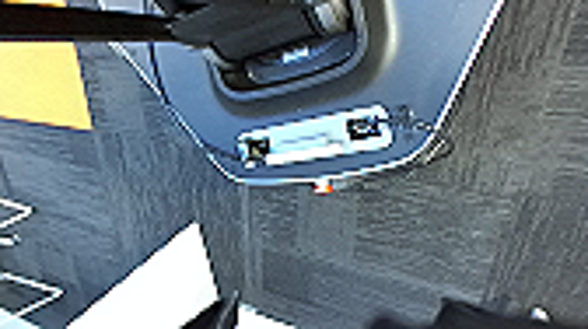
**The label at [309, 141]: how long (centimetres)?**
21.9 centimetres.

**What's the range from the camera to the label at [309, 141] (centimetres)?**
41.0 centimetres.

